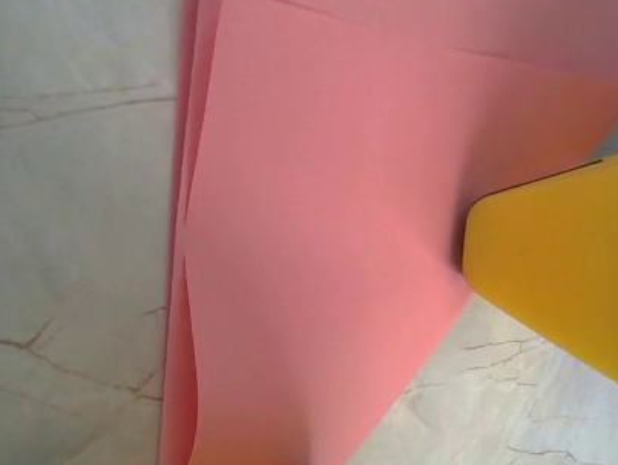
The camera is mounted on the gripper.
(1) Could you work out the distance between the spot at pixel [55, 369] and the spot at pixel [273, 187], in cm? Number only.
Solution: 3
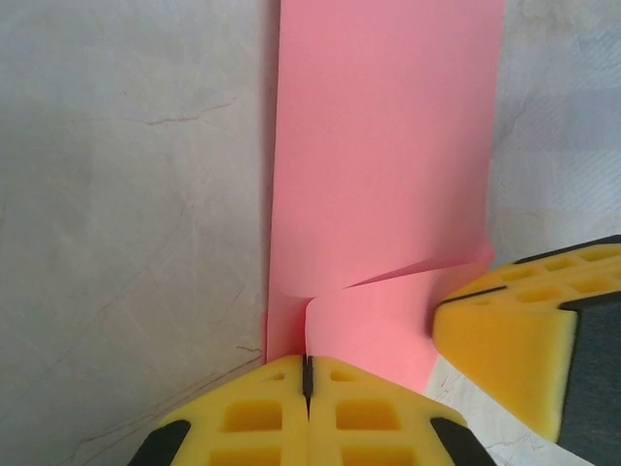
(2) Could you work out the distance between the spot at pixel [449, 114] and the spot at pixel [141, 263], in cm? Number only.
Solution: 10
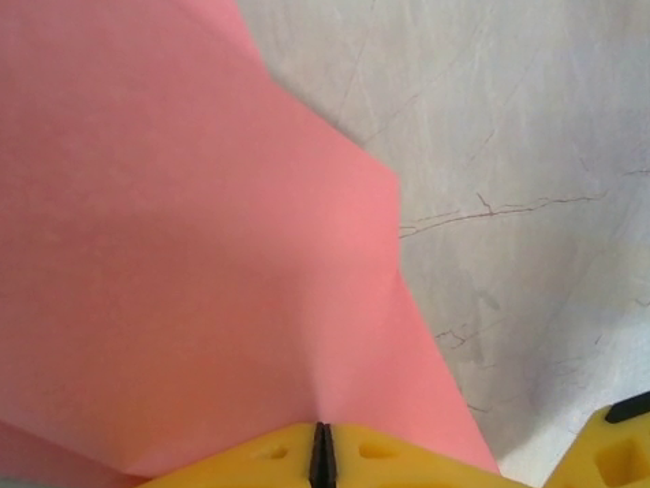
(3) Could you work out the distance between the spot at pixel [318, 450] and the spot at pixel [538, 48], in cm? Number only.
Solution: 10
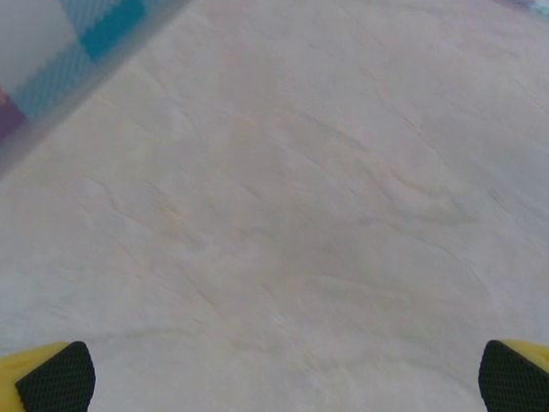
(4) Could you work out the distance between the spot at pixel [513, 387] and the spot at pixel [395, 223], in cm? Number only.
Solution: 22
